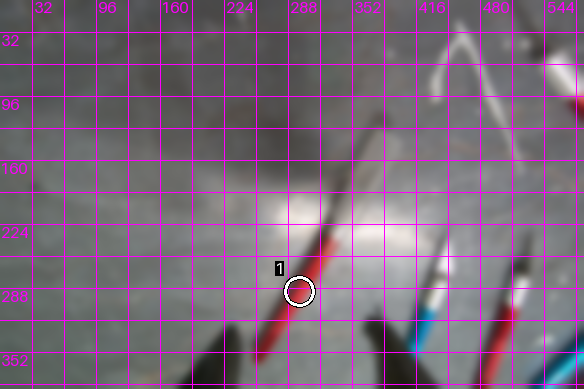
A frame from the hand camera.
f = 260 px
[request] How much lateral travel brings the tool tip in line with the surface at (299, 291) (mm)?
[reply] 4 millimetres to the left
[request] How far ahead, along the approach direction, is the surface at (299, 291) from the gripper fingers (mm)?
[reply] about 33 millimetres
